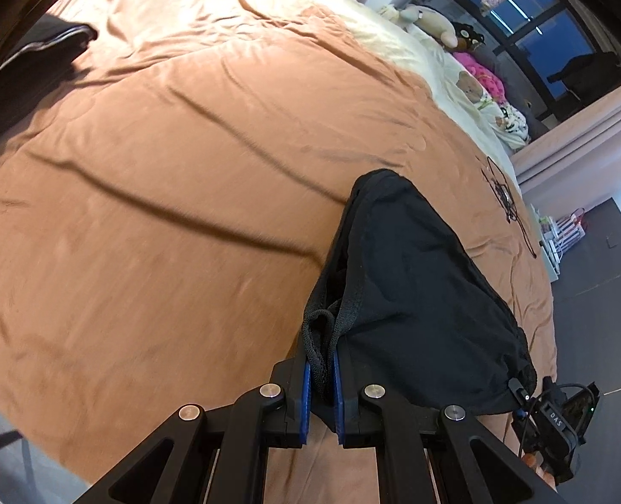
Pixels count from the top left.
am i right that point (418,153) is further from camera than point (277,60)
yes
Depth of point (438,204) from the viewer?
40.1 centimetres
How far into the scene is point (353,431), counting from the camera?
6.0 centimetres
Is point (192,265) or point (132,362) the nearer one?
point (132,362)
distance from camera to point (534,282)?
54.3 centimetres
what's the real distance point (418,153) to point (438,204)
11.0 centimetres
